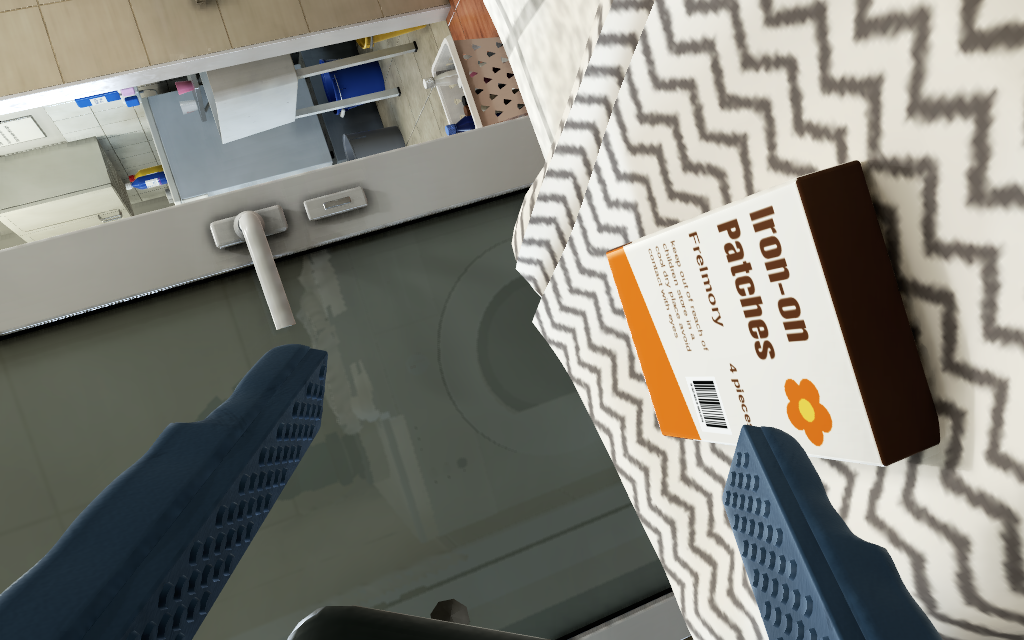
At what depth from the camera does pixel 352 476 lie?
1002 mm

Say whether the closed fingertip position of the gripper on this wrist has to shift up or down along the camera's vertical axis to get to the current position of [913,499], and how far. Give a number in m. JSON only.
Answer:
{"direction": "down", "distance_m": 0.020}

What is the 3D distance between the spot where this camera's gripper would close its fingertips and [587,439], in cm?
93.5

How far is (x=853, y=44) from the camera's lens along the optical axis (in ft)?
0.60

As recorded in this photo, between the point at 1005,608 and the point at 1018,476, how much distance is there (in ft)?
0.11

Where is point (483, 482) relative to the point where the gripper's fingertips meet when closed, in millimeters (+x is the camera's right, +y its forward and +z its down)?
(-38, 879, 177)

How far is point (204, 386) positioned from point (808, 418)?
0.86m

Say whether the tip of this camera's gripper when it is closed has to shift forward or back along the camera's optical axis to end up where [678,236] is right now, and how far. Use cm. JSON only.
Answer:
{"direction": "forward", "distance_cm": 7.1}

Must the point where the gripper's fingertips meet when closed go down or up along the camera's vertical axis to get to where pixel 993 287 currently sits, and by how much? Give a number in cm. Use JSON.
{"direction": "up", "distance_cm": 2.7}

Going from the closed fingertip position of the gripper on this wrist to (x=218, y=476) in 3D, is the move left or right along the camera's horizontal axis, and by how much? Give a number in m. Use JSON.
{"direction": "left", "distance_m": 0.043}

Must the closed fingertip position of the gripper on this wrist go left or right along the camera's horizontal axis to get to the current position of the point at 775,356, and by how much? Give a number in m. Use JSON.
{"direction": "right", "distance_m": 0.061}

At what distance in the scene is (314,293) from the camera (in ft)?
3.29

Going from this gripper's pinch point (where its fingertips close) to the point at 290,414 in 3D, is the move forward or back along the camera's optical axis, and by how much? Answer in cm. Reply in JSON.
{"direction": "back", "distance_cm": 2.5}

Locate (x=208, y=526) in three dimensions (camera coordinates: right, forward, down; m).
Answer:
(-0.038, 0.109, 0.026)

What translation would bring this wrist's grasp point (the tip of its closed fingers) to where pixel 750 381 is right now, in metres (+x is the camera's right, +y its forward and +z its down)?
(0.059, 0.058, -0.004)

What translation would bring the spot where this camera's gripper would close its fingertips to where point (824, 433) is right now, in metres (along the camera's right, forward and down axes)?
(0.070, 0.034, 0.006)

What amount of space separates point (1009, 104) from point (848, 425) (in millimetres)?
74

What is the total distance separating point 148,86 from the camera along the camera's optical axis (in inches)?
175.97

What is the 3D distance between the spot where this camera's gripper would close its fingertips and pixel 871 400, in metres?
0.08

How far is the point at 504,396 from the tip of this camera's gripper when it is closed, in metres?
0.90
